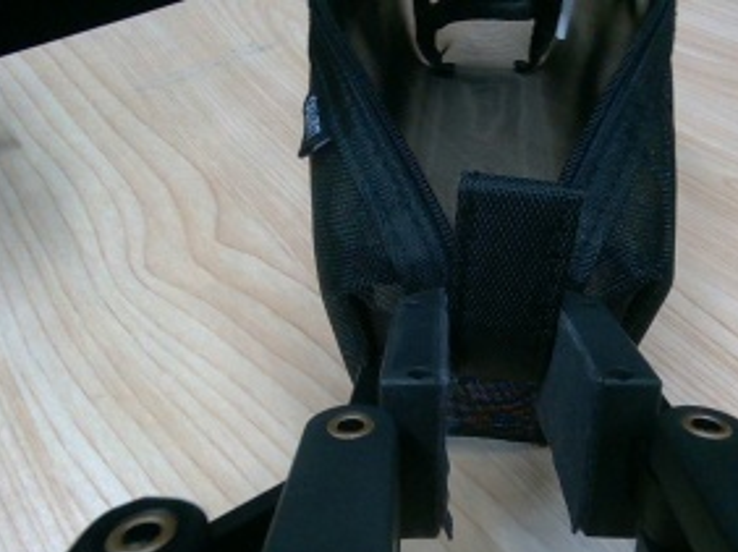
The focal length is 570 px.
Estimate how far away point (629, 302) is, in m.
0.11
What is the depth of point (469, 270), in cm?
9.1
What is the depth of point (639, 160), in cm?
10.6
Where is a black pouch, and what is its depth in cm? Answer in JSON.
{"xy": [527, 205], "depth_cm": 8.7}
